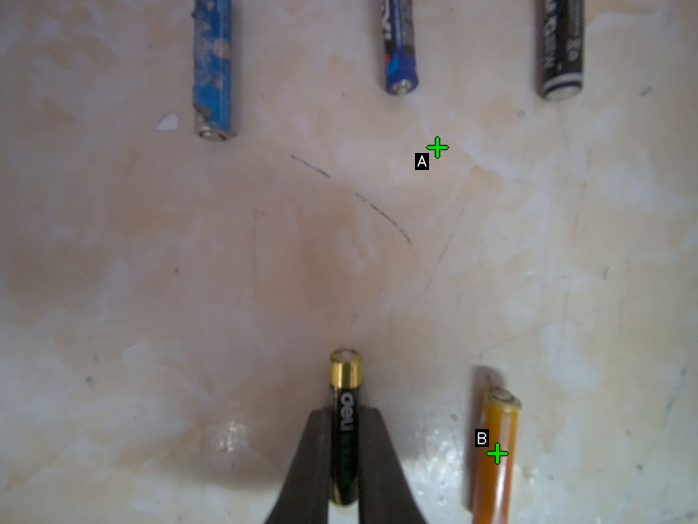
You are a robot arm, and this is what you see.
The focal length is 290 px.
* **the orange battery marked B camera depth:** 3.7 in
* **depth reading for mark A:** 3.8 in
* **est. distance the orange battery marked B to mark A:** 3.7 in
